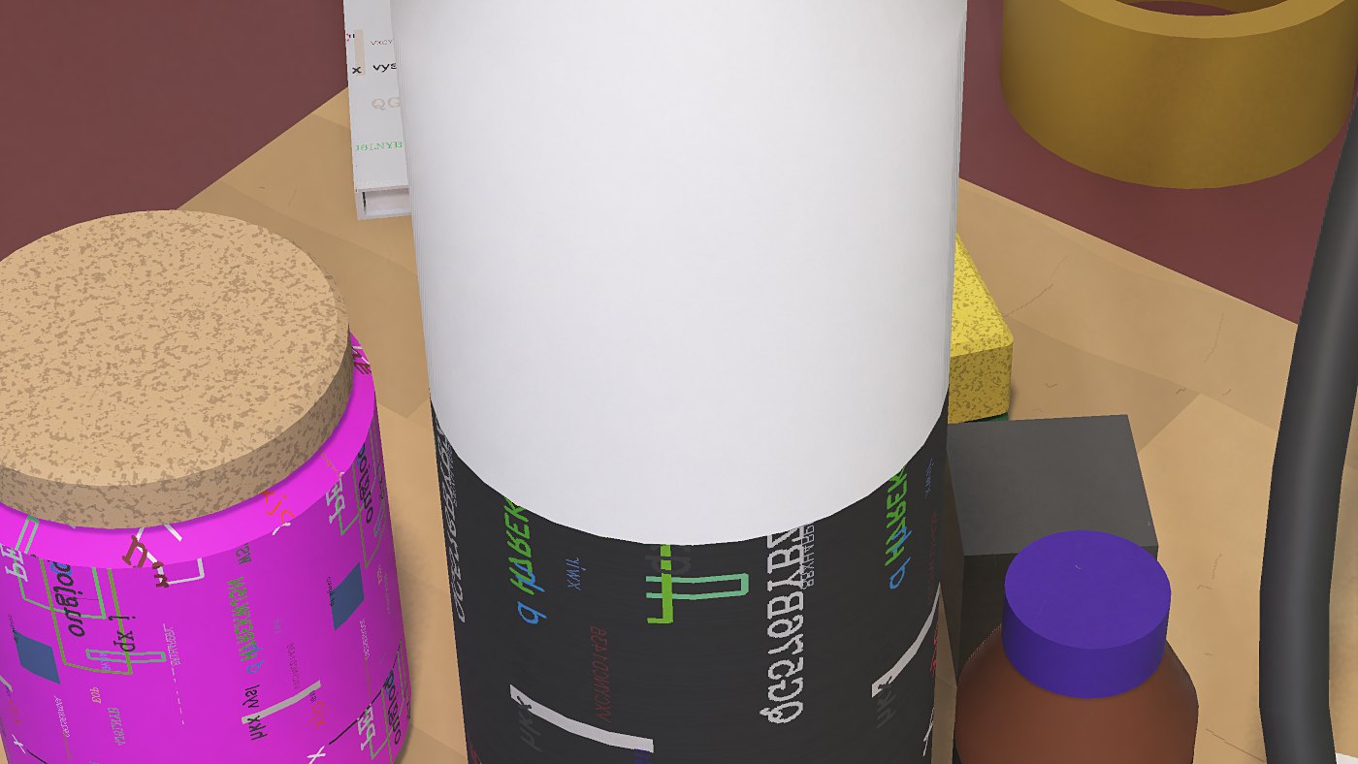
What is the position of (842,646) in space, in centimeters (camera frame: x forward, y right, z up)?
(51.1, 2.7, -4.4)

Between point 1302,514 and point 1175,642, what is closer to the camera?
point 1302,514

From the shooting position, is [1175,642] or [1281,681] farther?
[1175,642]

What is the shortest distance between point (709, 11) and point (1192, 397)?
33.6cm

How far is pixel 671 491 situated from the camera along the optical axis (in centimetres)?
47.6

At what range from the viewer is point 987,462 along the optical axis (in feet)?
2.171

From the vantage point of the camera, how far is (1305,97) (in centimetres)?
78.9

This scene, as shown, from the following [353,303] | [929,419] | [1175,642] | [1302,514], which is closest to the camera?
[929,419]

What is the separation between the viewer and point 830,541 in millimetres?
492

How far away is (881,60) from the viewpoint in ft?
1.442

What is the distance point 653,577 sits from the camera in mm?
489

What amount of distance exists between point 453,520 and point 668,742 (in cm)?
5.2

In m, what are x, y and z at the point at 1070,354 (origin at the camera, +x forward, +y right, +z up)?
(0.749, 0.096, 0.007)

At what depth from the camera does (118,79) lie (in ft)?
2.772

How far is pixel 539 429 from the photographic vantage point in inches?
18.75

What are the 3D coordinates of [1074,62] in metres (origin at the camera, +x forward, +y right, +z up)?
(0.787, 0.102, 0.082)

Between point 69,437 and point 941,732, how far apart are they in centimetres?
20.4

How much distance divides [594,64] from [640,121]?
1.0cm

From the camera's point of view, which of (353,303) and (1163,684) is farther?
(353,303)

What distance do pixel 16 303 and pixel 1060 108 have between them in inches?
12.28

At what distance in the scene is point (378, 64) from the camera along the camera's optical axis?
0.829m

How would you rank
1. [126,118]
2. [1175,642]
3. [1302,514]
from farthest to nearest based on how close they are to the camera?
[126,118], [1175,642], [1302,514]

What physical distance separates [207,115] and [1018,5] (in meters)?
0.221
